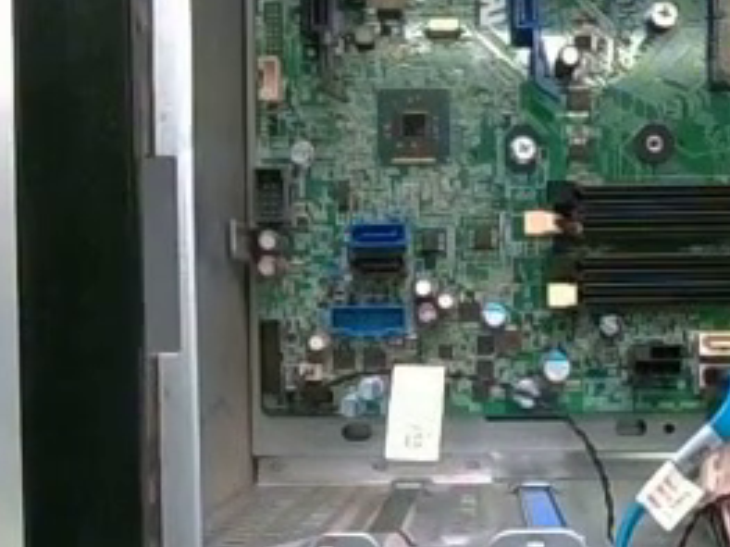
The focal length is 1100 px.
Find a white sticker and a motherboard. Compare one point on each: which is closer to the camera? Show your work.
White sticker: at (417, 387), depth ≈ 27.1 cm
Motherboard: at (584, 154), depth ≈ 32.4 cm
Comparison: 27.1 < 32.4
Closer to the camera: white sticker
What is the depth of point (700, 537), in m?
0.336
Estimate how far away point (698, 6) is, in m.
0.324
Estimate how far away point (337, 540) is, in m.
0.188
